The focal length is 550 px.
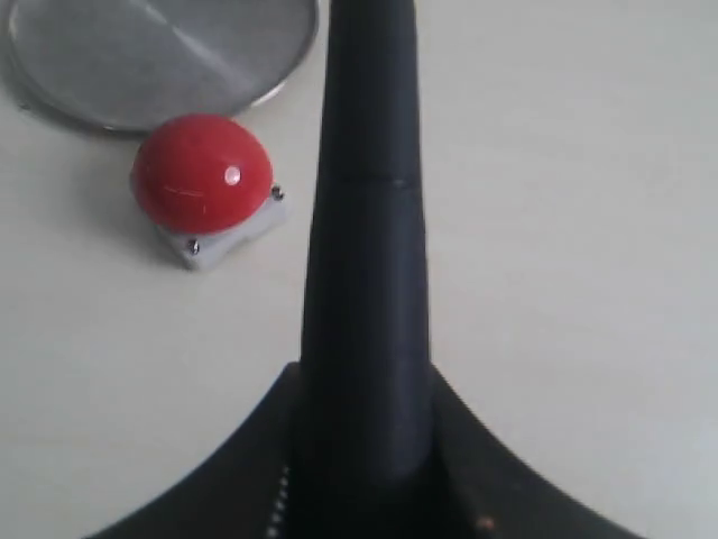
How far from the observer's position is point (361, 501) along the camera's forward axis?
75 mm

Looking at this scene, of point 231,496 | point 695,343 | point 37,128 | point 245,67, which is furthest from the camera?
point 245,67

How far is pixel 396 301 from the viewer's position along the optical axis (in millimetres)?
86

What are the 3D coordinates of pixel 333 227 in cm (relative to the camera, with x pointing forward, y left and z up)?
(9.1, 0.4, 0.3)

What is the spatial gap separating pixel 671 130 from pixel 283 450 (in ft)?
1.639

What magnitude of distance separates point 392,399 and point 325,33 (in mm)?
477

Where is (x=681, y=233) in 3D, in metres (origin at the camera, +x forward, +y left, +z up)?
(0.424, -0.246, 0.012)

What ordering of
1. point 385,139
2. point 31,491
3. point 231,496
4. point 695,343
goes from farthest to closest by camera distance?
point 695,343 → point 31,491 → point 385,139 → point 231,496

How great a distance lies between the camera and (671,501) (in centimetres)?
33.6

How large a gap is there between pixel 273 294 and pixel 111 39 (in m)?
0.280

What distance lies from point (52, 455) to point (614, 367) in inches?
14.01

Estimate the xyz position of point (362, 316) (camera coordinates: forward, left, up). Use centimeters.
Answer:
(8.4, -0.1, -1.0)

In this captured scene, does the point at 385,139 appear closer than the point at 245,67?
Yes

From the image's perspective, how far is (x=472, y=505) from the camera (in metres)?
0.066

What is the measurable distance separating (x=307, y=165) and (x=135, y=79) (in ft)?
0.546

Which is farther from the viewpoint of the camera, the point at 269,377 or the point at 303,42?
the point at 303,42

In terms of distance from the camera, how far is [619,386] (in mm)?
366

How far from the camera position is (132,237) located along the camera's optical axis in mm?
395

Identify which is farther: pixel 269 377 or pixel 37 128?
pixel 37 128

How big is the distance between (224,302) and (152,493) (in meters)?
0.121

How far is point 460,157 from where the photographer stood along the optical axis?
444mm

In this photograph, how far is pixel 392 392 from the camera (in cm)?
8.1

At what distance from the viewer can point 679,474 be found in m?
0.344
